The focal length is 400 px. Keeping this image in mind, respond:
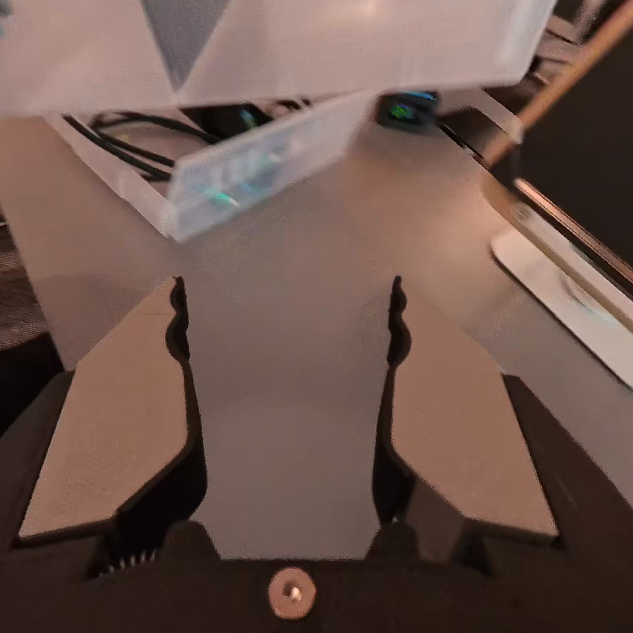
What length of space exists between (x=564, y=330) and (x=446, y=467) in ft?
1.485

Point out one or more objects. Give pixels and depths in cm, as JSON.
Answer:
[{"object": "open box", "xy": [183, 198], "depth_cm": 33.6}, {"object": "counter", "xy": [329, 355], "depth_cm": 36.3}]

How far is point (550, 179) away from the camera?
0.383m

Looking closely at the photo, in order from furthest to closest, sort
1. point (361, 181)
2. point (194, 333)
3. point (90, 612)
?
point (361, 181), point (194, 333), point (90, 612)

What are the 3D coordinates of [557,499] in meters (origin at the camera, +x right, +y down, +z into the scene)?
(0.038, 0.029, 0.068)

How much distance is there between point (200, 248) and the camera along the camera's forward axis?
0.391 meters

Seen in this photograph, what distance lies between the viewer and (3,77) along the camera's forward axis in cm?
15.9

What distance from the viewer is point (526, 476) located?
7.1 centimetres

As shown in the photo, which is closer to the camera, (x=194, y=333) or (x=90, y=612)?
(x=90, y=612)

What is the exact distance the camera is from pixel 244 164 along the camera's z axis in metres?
0.367

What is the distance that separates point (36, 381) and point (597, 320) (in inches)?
24.18

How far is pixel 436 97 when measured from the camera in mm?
567

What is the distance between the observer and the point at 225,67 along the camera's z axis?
0.155 meters

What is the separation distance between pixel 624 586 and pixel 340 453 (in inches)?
10.64

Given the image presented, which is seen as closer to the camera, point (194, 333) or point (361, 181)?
point (194, 333)

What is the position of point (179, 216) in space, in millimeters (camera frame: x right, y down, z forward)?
(-124, -91, 353)

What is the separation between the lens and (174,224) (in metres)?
0.360

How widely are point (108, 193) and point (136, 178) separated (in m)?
0.069
